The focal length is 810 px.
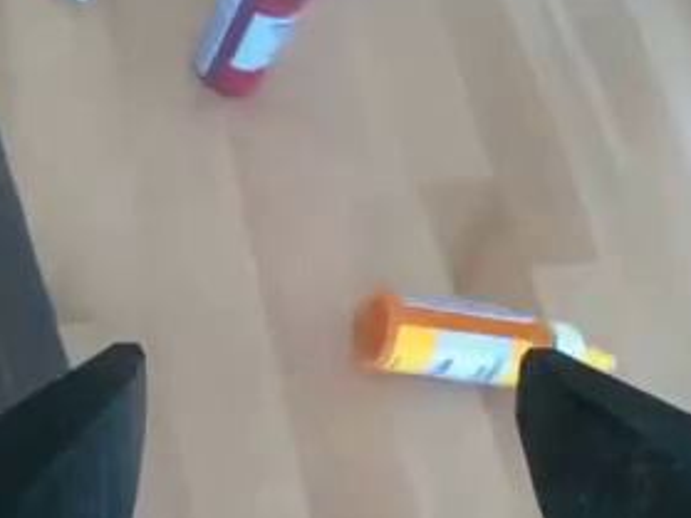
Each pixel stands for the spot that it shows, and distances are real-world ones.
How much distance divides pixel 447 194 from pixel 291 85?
0.307 feet

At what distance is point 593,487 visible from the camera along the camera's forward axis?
3.55 inches

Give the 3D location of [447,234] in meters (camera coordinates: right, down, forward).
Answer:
(0.047, -0.012, 0.394)

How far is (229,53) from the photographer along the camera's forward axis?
1.138ft

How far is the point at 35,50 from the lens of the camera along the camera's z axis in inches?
13.35

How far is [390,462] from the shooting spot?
335 millimetres

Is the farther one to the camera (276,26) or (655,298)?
(655,298)

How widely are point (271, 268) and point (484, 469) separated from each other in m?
0.126

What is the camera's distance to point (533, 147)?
1.451 ft

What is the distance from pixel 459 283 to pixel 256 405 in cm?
12.0

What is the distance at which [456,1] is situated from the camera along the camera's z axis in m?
0.463

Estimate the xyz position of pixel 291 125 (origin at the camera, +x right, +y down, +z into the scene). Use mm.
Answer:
(-27, -63, 381)

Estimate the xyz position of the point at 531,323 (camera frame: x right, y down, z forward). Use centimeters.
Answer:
(7.8, 2.8, 35.3)

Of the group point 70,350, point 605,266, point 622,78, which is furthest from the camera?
point 622,78

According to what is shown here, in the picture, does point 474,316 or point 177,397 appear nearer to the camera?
point 177,397

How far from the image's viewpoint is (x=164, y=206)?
0.336 metres

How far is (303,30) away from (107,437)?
0.348 meters

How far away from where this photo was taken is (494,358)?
34.2 cm

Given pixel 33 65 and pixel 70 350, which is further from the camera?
pixel 33 65

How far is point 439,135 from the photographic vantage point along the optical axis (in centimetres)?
41.7

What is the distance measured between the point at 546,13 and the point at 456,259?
0.614ft

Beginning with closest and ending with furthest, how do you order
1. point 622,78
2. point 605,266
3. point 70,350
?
point 70,350 < point 605,266 < point 622,78

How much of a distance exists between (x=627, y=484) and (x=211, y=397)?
24.5 centimetres
